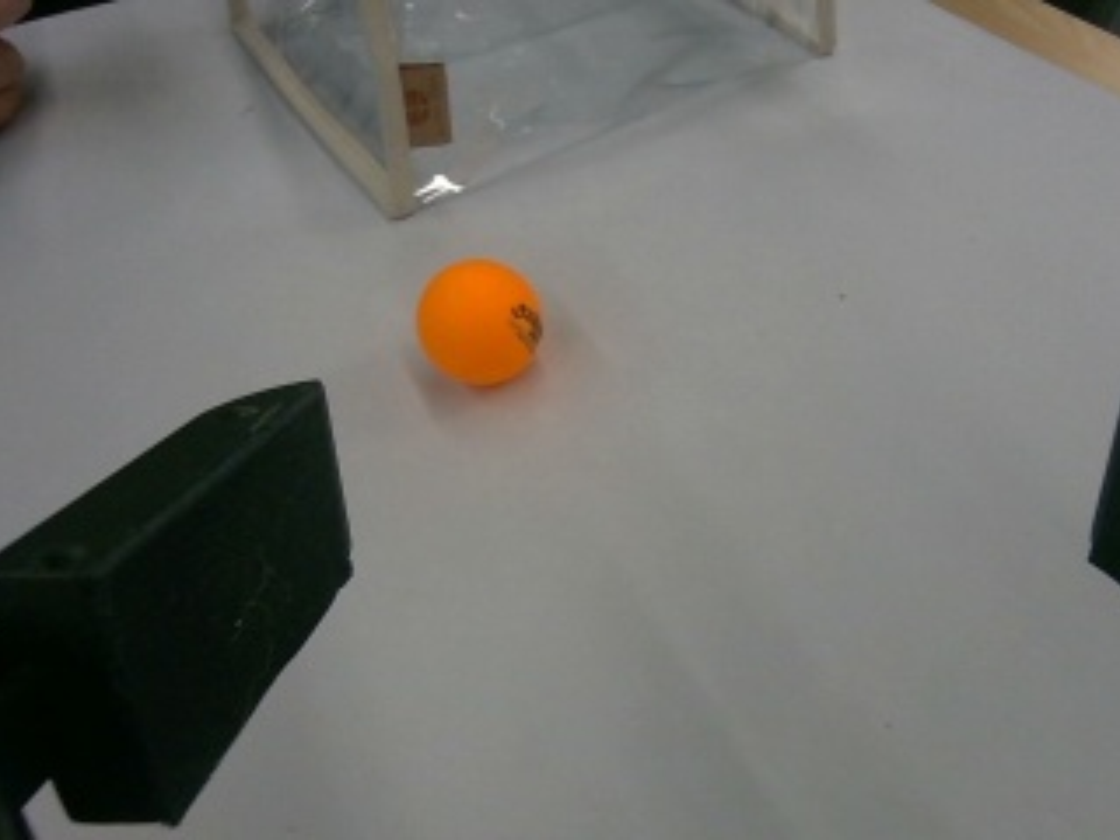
Which is further off, the orange ball or the small tan label near (x=425, y=78)?

small tan label

Is the orange ball's width under 70 mm? True or false?

true

